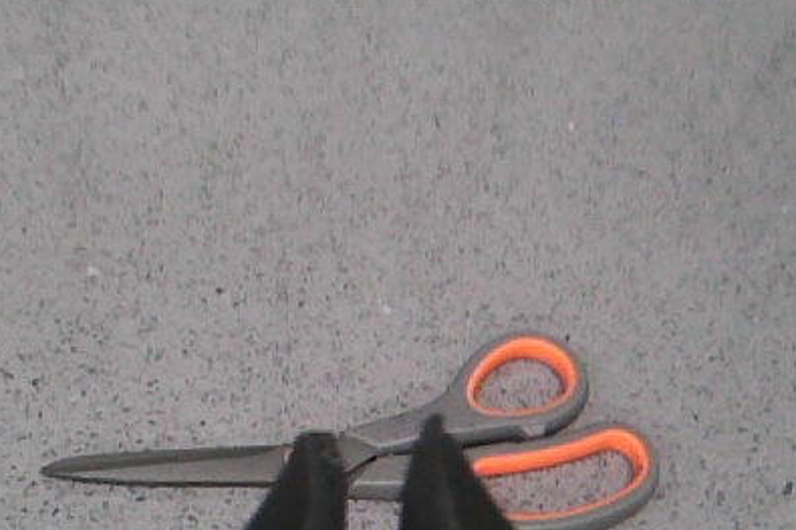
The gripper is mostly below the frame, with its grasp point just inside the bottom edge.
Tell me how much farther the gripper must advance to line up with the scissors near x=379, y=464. 179 millimetres.
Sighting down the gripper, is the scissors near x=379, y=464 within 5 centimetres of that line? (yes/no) No.
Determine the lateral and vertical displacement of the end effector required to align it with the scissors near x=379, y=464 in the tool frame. 3 millimetres to the right / 116 millimetres down.
